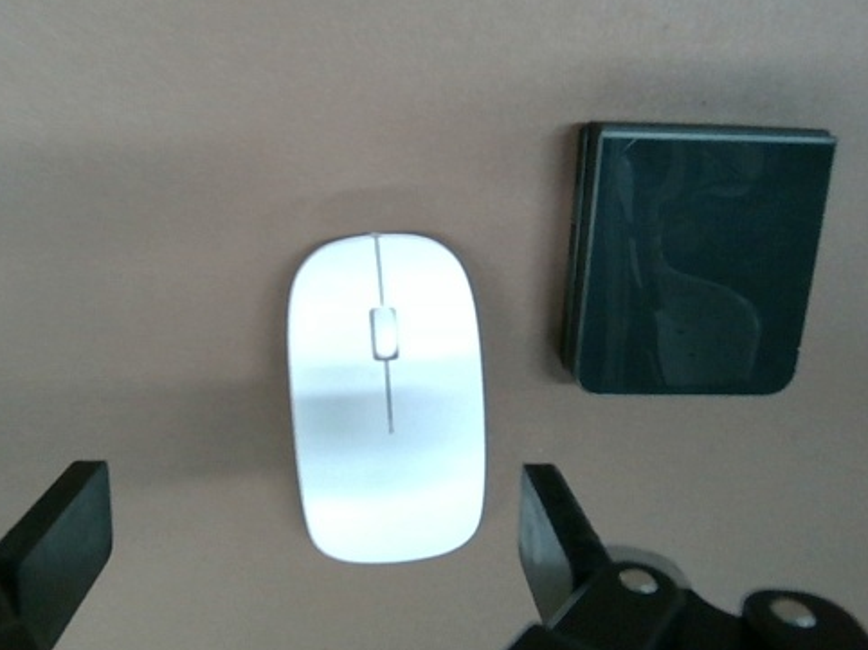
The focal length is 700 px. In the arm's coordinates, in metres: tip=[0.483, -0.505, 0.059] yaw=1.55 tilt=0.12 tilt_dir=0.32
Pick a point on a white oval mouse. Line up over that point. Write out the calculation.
White oval mouse: pixel (382, 400)
Where the gripper would land: (317, 423)
Error right in the image ≈ 0.019 m
Error up in the image ≈ 0.007 m
Image right, in the arm's axes = (cos(yaw), sin(yaw)) = (cos(1.55), sin(1.55)) = (0.021, 1.000)
Image up, in the arm's axes = (-sin(yaw), cos(yaw)) = (-1.000, 0.021)
Move = error right · image right + error up · image up = 0.019 · (0.021, 1.000) + 0.007 · (-1.000, 0.021) = (-0.007, 0.019) m
New position = tip + move = (0.483, -0.505) + (-0.007, 0.019) = (0.476, -0.486) m
Distance to move = √((-0.007)² + 0.019²) = 0.02025 m
Lined up before the move (within 0.02 m)? 0.02025 ≥ 0.02, so no
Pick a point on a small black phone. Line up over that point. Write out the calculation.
Small black phone: pixel (696, 258)
Where the gripper would land: (317, 423)
Error right in the image ≈ 0.113 m
Error up in the image ≈ 0.044 m
Image right, in the arm's axes = (cos(yaw), sin(yaw)) = (cos(1.55), sin(1.55)) = (0.021, 1.000)
Image up, in the arm's axes = (-sin(yaw), cos(yaw)) = (-1.000, 0.021)
Move = error right · image right + error up · image up = 0.113 · (0.021, 1.000) + 0.044 · (-1.000, 0.021) = (-0.042, 0.114) m
New position = tip + move = (0.483, -0.505) + (-0.042, 0.114) = (0.441, -0.391) m
Distance to move = √((-0.042)² + 0.114²) = 0.121 m
Lined up before the move (within 0.02 m)? 0.121 ≥ 0.02, so no
